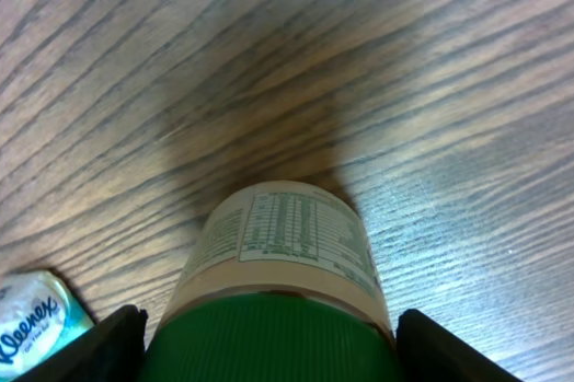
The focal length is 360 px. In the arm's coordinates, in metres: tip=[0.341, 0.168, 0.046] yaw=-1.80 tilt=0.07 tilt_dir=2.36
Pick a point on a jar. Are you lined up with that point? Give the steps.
Jar: at (289, 246)
Going straight down, the gripper lands at: (286, 219)
Error right in the picture ≈ 0.001 m
Error up in the picture ≈ 0.021 m (as if seen from straight overhead; perspective puts the point's pixel below the landing spot)
Picture right, in the arm's axes = (cos(yaw), sin(yaw)) = (cos(-1.80), sin(-1.80)) = (-0.227, -0.974)
Picture up, in the arm's axes = (-sin(yaw), cos(yaw)) = (0.974, -0.227)
Move = error right × picture right + error up × picture up = 0.001 × (-0.227, -0.974) + 0.021 × (0.974, -0.227) = (0.020, -0.006) m
New position = tip + move = (0.341, 0.168) + (0.020, -0.006) = (0.361, 0.162) m
Distance to move = √(0.020² + (-0.006)²) = 0.021 m
Lined up (within 0.02 m)? 0.021 ≥ 0.02, so no
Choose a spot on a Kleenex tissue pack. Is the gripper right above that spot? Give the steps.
Kleenex tissue pack: at (9, 327)
Going straight down, the gripper lands at: (286, 219)
Error right in the picture ≈ -0.105 m
Error up in the picture ≈ -0.033 m
Picture right, in the arm's axes = (cos(yaw), sin(yaw)) = (cos(-1.80), sin(-1.80)) = (-0.227, -0.974)
Picture up, in the arm's axes = (-sin(yaw), cos(yaw)) = (0.974, -0.227)
Move = error right × picture right + error up × picture up = -0.105 × (-0.227, -0.974) + (-0.033) × (0.974, -0.227) = (-0.008, 0.110) m
New position = tip + move = (0.341, 0.168) + (-0.008, 0.110) = (0.333, 0.278) m
Distance to move = √((-0.008)² + 0.110²) = 0.110 m
Lined up (within 0.02 m)? 0.110 ≥ 0.02, so no
